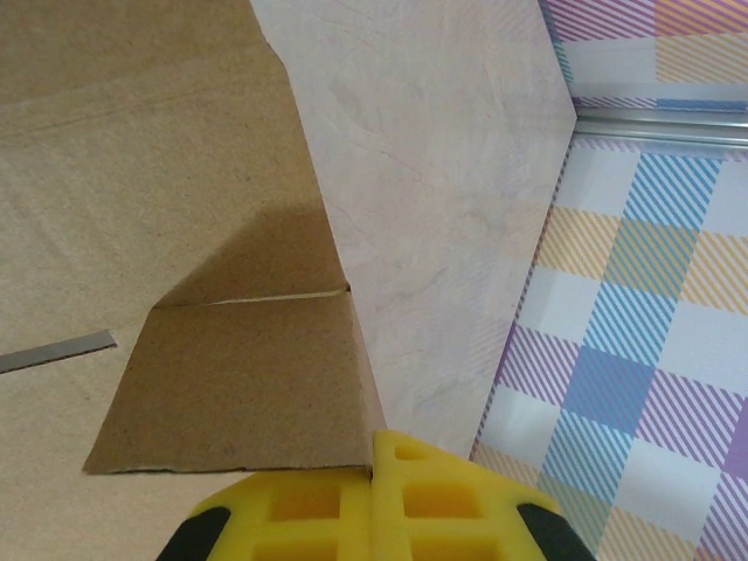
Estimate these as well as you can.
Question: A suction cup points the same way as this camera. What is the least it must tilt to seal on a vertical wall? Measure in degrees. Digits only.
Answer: 33

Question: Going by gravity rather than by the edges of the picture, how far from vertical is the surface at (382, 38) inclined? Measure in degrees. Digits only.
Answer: 90

